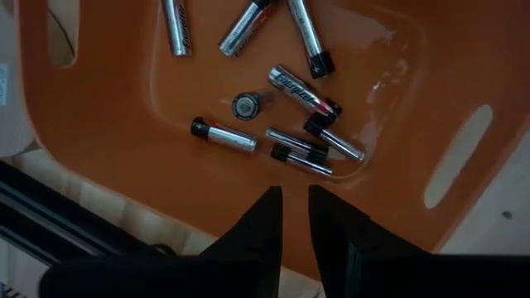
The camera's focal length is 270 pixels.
Prompt: To move the silvery battery at x=175, y=13 toward the middle of the image, do I slide it left or right?
Response: Right.

Prompt: Would the NumPy slice img[:, :img.shape[1] // 2] include the silvery battery at x=175, y=13?
Response: Yes.

